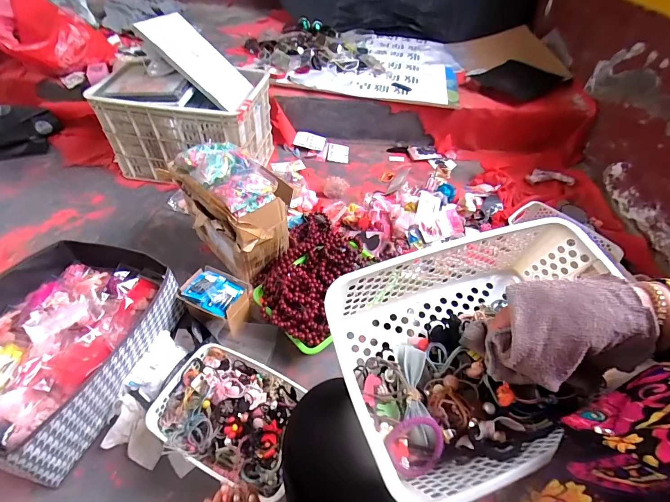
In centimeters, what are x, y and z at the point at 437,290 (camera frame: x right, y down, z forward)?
(12.5, 4.8, 42.5)

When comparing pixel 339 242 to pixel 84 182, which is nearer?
pixel 339 242

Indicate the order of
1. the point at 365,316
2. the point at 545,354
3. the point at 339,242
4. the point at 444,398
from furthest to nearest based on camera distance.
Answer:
the point at 339,242 > the point at 365,316 > the point at 444,398 > the point at 545,354

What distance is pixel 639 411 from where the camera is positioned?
0.757ft

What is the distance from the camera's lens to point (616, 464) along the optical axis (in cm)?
20.8

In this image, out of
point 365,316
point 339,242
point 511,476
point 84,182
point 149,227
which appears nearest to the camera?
point 511,476

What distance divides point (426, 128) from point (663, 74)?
77.6 cm

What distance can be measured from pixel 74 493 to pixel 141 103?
101.7 cm

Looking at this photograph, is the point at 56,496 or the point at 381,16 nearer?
the point at 56,496

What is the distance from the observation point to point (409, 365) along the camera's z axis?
1.125 ft

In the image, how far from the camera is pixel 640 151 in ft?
3.962

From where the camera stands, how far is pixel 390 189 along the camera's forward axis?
1.314 metres

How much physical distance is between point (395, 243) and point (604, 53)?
122.4cm

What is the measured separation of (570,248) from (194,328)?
744mm

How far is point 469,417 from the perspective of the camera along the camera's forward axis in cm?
33.6

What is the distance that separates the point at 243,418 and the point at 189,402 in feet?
0.388

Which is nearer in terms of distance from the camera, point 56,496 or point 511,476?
point 511,476

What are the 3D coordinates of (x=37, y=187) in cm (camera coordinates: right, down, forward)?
(-111.6, -23.7, 130.1)

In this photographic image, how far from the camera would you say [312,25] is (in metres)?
2.112

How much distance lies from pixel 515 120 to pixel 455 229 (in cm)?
71.1

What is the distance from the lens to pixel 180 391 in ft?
2.299

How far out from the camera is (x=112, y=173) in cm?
132.9

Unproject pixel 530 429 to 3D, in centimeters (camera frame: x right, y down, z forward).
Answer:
(18.7, 17.1, 33.2)
